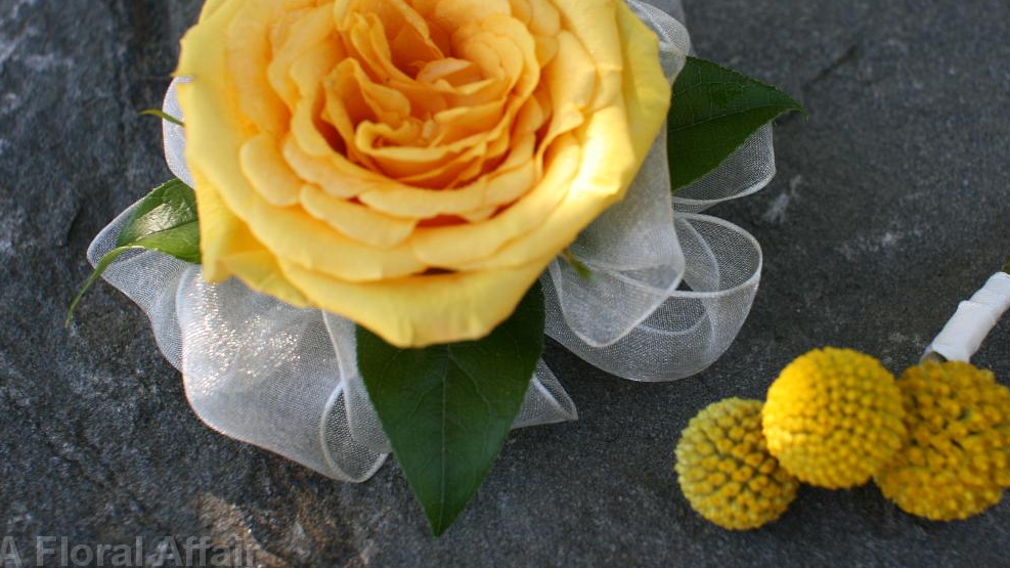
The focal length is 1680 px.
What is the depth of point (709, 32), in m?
0.39
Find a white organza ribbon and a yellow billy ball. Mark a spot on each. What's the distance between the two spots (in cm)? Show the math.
White organza ribbon: at (594, 313), depth ≈ 30.3 cm
Yellow billy ball: at (954, 442), depth ≈ 27.9 cm
Offset in the image plane ≈ 6.3 cm
Depth offset = 30.3 - 27.9 = 2.4 cm
Straight-line distance = √(offset in the image plane² + depth offset²) = √(6.3² + 2.4²) = 6.7 cm
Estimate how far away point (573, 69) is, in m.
0.28
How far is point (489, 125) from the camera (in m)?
0.27
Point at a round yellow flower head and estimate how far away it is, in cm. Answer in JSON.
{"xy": [413, 107], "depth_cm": 27.7}
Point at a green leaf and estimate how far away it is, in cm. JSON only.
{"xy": [452, 404], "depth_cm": 29.1}
